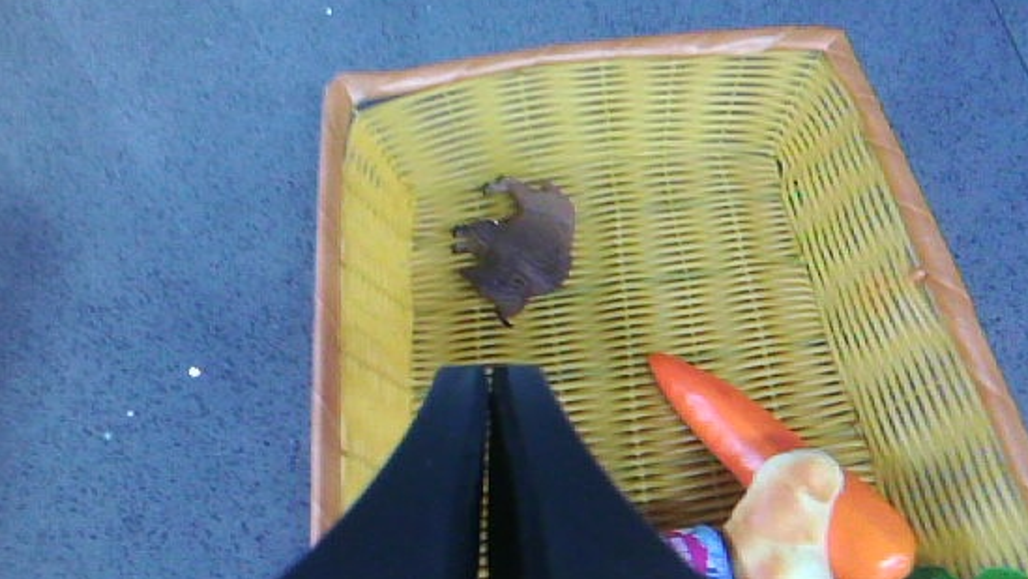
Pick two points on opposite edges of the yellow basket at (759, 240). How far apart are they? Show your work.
True size ≈ 28.0 cm
Edges: (317, 334), (991, 354)
Apparent size = √((991 - 317)² + (354 - 334)²) = 674 px
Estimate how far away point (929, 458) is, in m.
0.39
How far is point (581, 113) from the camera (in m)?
0.49
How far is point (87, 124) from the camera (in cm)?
56.3
